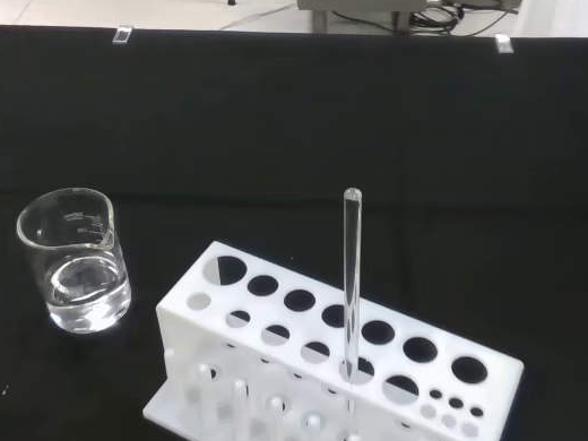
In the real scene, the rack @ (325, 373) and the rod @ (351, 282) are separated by ten centimetres, point to point.
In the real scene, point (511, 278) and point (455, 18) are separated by two hundred twenty-four centimetres, point to point.
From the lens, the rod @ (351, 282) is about thirty-four centimetres away.
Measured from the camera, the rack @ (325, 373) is forty-two centimetres away.
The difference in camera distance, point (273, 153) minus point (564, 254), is eleven centimetres.
